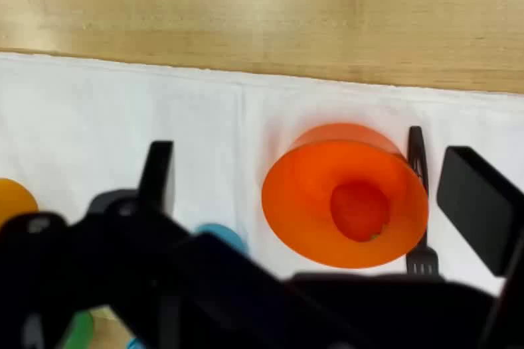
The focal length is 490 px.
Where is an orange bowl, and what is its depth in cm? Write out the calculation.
Location: (343, 190)
Edge pixels: (292, 147), (401, 255)
Apparent span = sqrt((401 - 292)^2 + (255 - 147)^2) = 153 px
Physical span ≈ 11.9 cm
Depth = focal length * physical span / apparent span = 490 * 11.9 / 153 = 38.1 cm
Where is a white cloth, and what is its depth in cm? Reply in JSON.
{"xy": [56, 119], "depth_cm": 46.0}
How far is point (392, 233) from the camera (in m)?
0.376
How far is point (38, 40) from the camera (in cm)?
42.5
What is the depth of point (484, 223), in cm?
13.4
